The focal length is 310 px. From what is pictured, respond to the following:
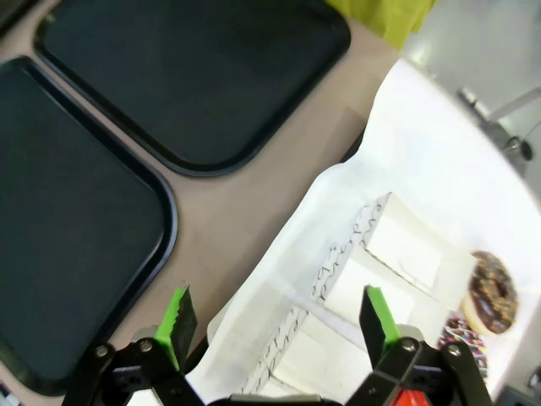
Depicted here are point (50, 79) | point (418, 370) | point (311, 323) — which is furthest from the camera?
point (50, 79)

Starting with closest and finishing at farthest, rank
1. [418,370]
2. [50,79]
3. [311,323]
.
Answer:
[418,370]
[311,323]
[50,79]

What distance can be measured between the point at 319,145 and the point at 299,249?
0.109 meters

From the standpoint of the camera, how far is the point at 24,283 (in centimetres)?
22.4

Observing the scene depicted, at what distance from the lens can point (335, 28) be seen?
0.302 metres

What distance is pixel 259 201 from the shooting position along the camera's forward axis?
0.873ft

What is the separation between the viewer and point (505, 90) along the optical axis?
1.419 metres

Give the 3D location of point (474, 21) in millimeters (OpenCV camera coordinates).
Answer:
(1235, -1137, 1303)

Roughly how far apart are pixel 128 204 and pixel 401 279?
9.36 inches

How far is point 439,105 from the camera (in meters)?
0.263

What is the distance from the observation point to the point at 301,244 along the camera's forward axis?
22.5 centimetres

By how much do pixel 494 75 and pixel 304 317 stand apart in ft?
6.723

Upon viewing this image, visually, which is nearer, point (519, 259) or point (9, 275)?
point (9, 275)

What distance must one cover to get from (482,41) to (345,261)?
1983 mm

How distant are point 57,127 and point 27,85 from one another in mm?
88

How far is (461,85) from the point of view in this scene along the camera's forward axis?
1.506 metres

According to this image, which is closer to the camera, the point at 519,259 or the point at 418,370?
the point at 418,370

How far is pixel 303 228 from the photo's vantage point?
0.227 meters

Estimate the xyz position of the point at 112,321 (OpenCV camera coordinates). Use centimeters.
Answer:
(-14.1, 10.0, 23.3)

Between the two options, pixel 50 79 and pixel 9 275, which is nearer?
pixel 9 275

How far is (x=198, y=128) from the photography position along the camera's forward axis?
0.269 m

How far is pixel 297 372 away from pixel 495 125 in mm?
1846

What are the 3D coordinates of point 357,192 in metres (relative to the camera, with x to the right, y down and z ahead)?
(0.069, -0.013, 0.239)
